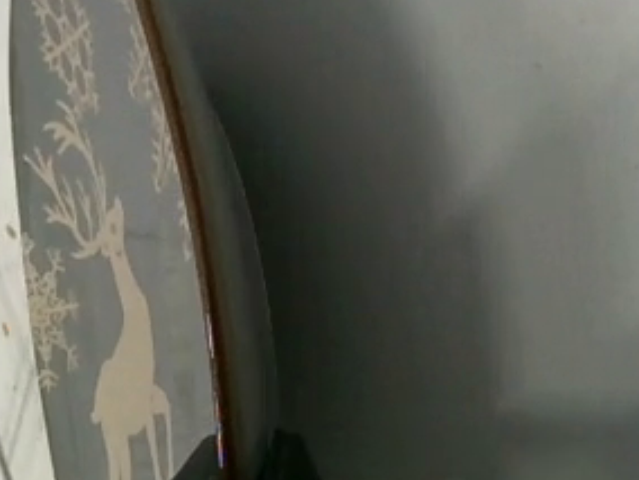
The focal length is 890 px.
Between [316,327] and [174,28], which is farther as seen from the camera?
[316,327]

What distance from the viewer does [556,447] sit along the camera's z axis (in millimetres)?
134

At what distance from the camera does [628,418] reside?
0.401 feet

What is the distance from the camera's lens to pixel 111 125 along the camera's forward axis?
0.685 feet

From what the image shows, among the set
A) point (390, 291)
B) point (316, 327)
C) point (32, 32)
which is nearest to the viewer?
point (390, 291)

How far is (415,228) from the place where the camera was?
0.155m

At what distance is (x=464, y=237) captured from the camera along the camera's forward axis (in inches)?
5.72

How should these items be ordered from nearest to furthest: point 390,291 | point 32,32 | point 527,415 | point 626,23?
point 626,23, point 527,415, point 390,291, point 32,32

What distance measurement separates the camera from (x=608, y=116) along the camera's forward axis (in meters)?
0.119

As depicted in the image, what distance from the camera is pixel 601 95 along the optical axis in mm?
120

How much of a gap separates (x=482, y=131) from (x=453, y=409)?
0.047 m

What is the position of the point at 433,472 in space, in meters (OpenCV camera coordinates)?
(0.021, 0.042, 0.160)

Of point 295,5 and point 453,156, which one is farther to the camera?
point 295,5

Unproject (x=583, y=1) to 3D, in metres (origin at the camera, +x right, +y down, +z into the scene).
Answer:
(0.034, -0.031, 0.121)

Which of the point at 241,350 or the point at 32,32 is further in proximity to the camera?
the point at 32,32

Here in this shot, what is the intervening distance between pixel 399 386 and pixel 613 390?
49 mm

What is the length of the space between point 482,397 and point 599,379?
0.082ft

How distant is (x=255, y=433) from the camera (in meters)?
0.123

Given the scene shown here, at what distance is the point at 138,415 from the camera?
21.0 cm

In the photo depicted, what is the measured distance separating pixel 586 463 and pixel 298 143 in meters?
0.086

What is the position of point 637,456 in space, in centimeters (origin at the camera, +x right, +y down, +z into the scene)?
(4.4, 3.0, 12.2)

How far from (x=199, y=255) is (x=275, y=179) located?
70 millimetres

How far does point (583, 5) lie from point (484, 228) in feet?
0.119
